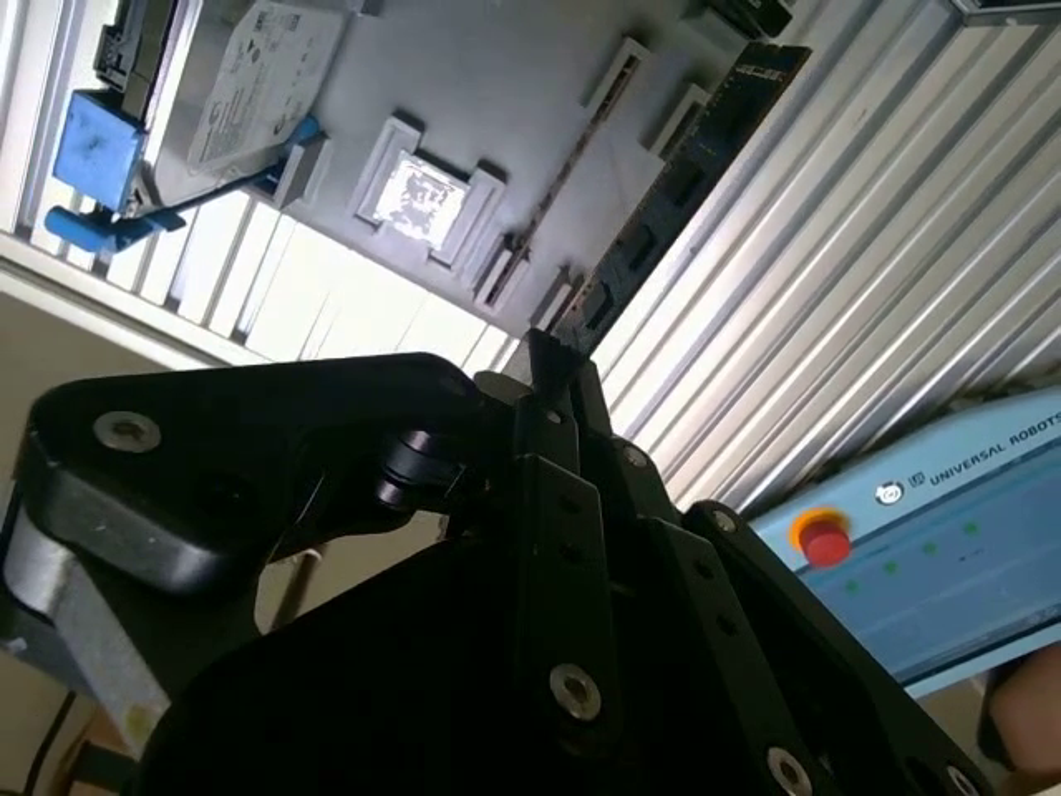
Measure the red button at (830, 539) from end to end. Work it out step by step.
Real size ≈ 2.8 cm
Endpoints: (805, 553), (846, 532)
Size in the image = sqrt((846 - 805)^2 + (553 - 532)^2) = 46 px
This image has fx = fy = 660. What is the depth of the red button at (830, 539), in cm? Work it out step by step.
Distance from the camera = focal length * real size / size in the image = 660 * 2.8 / 46 = 40.2 cm
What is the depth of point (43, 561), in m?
0.069
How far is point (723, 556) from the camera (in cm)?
10.5
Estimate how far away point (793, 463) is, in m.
0.428
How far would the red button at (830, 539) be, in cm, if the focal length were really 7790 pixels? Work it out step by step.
Distance from the camera = focal length * real size / size in the image = 7790 * 2.8 / 46 = 474.2 cm
